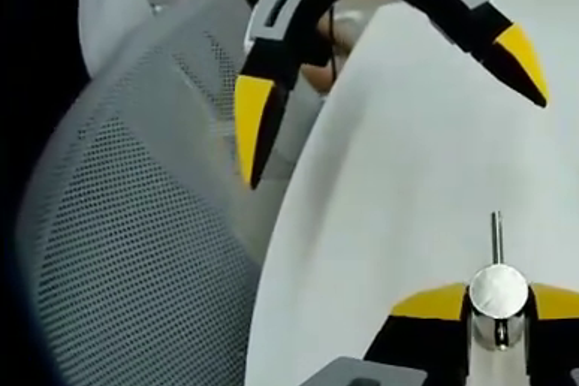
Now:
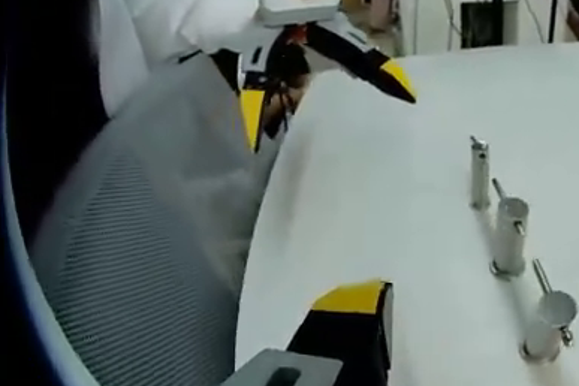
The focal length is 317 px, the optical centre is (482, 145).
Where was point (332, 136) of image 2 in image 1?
[397, 92]
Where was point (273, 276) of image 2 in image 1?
[294, 307]
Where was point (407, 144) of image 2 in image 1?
[503, 116]
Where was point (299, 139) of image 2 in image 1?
[353, 93]
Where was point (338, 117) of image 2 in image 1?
[408, 65]
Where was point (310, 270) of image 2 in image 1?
[347, 310]
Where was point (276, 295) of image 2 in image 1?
[297, 339]
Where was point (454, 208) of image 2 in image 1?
[571, 235]
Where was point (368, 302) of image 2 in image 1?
on the gripper
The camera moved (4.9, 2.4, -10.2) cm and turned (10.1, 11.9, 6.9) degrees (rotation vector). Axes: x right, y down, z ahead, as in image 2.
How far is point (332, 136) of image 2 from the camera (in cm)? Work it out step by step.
In image 1: (397, 92)
Lens distortion: too large to triangulate
Depth by eye ≈ 37.3 cm
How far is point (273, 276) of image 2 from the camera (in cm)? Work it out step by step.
In image 1: (294, 307)
Lens distortion: too large to triangulate
Depth by eye ≈ 20.2 cm
